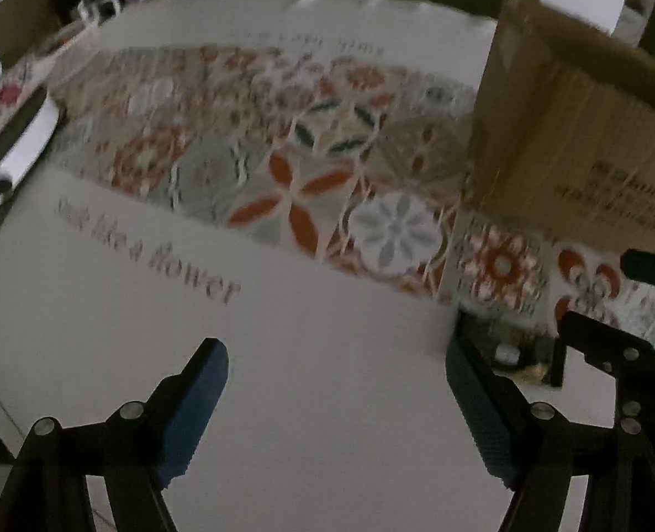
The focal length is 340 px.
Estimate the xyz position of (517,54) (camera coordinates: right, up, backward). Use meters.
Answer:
(0.126, 0.140, -0.168)

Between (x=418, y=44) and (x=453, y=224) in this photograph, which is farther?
(x=418, y=44)

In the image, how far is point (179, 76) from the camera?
38.9 cm

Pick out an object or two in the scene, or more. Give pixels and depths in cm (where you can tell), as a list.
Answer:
- white round appliance (4,149)
- patterned tablecloth (286,144): 30.7 cm
- open cardboard box (595,138): 15.2 cm

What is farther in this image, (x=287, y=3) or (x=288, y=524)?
(x=287, y=3)

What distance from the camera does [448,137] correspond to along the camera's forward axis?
30.4 cm

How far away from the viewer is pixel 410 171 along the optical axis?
28.4 cm

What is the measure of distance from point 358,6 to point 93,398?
2.196ft

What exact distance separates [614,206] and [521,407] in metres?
0.221

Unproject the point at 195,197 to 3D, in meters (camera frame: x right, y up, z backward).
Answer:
(-0.118, 0.060, -0.284)

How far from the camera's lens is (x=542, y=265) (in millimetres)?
237

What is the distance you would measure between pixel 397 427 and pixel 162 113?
41.0cm

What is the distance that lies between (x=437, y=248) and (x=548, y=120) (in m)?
0.126

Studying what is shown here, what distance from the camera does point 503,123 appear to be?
0.637 ft

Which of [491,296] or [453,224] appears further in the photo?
[453,224]

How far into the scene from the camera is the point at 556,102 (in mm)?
145

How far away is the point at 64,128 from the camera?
371mm

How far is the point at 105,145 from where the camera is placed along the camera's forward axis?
0.335 meters
